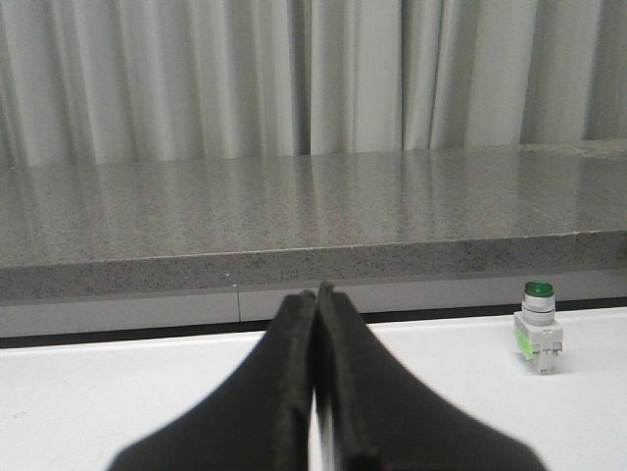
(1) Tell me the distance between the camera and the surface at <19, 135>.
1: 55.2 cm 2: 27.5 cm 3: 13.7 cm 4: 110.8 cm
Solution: 4: 110.8 cm
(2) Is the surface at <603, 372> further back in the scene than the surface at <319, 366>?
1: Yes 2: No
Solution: 1: Yes
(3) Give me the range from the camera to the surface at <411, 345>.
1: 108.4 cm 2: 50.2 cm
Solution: 2: 50.2 cm
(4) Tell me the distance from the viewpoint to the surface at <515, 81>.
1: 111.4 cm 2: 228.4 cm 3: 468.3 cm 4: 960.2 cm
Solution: 1: 111.4 cm
